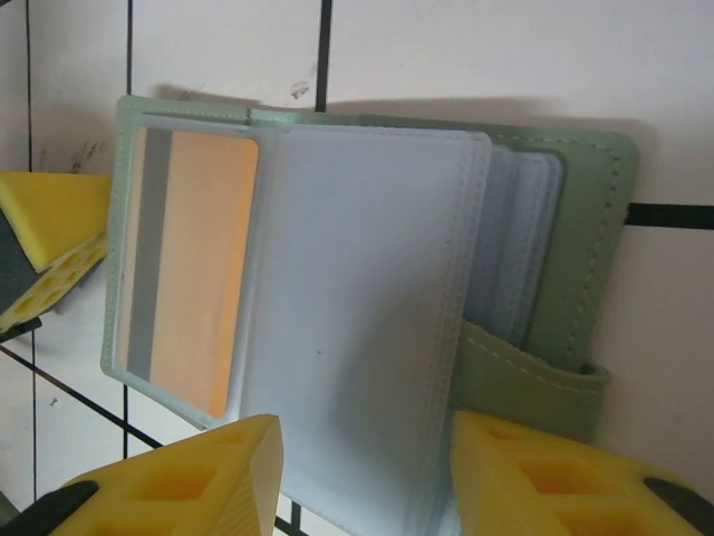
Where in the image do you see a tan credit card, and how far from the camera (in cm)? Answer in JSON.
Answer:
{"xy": [192, 268], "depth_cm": 13.6}

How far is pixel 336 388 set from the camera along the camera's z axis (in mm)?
101

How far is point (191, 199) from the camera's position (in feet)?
0.441

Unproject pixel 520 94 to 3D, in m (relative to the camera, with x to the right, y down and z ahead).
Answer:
(0.033, -0.036, 0.088)

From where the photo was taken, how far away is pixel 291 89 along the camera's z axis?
124mm

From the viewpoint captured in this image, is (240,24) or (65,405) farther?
(65,405)

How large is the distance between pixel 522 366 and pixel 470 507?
0.027m

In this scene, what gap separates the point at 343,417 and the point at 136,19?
167 mm

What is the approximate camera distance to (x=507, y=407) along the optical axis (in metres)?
0.084

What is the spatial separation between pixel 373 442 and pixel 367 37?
0.316ft

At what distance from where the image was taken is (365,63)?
0.109m

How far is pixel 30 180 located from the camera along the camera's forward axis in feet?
0.489

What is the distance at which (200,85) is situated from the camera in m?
0.147

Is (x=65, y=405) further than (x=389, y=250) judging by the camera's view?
Yes

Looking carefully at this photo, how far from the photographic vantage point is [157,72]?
161 mm

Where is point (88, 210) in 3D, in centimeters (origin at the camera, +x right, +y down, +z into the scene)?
(-10.0, -2.3, 16.3)

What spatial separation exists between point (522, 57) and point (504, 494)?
8.0 centimetres

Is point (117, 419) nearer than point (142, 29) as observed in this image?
No
